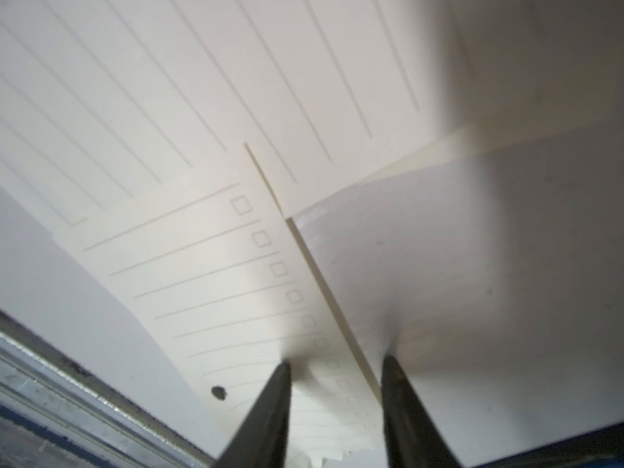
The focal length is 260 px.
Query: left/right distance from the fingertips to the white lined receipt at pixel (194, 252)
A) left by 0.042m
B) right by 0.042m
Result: A
